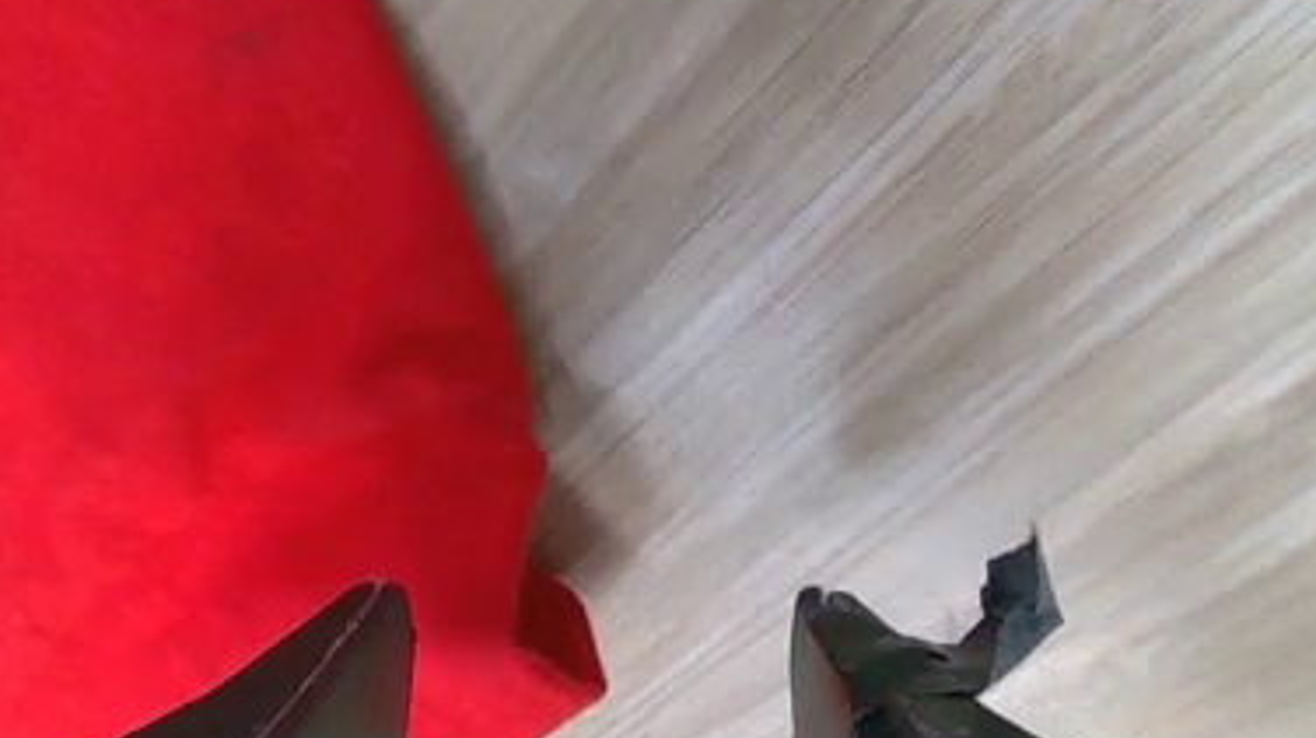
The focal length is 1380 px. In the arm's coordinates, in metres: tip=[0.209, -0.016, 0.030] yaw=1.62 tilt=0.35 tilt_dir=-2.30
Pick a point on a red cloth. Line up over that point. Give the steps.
Red cloth: at (5, 313)
Spot straight below the gripper: (646, 491)
Error right in the picture ≈ -0.078 m
Error up in the picture ≈ 0.017 m
Picture right, in the arm's axes = (cos(yaw), sin(yaw)) = (cos(1.62), sin(1.62)) = (-0.049, 0.999)
Picture up, in the arm's axes = (-sin(yaw), cos(yaw)) = (-0.999, -0.049)
Move = error right × picture right + error up × picture up = -0.078 × (-0.049, 0.999) + 0.017 × (-0.999, -0.049) = (-0.013, -0.079) m
Target = tip + move = (0.209, -0.016) + (-0.013, -0.079) = (0.196, -0.095) m
Length of the move = √((-0.013)² + (-0.079)²) = 0.080 m
Lined up to begin with (within 0.02 m)? 0.080 ≥ 0.02, so no
